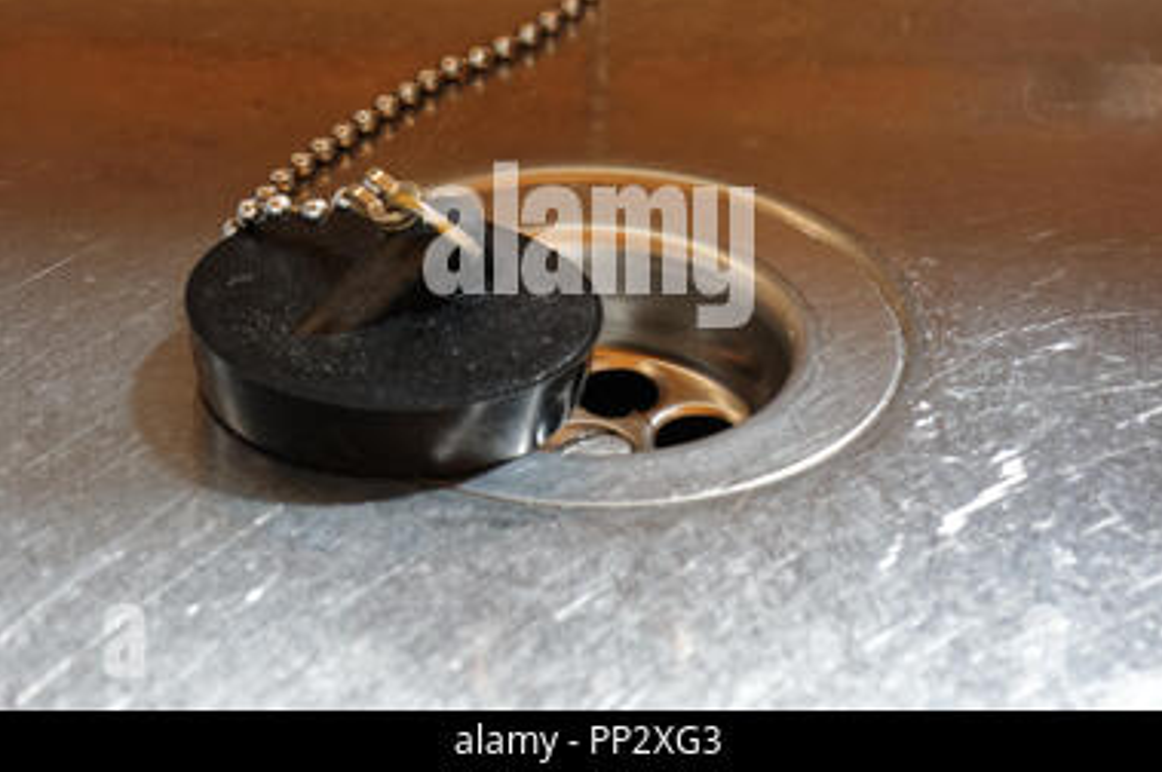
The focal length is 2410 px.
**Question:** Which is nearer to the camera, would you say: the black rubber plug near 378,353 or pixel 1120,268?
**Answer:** The black rubber plug near 378,353.

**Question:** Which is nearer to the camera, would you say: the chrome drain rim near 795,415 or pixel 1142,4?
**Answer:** The chrome drain rim near 795,415.

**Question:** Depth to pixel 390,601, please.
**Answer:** 249 mm.

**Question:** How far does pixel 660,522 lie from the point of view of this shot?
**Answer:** 259 mm.

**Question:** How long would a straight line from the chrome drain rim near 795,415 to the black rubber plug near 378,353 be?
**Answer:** 49 mm.

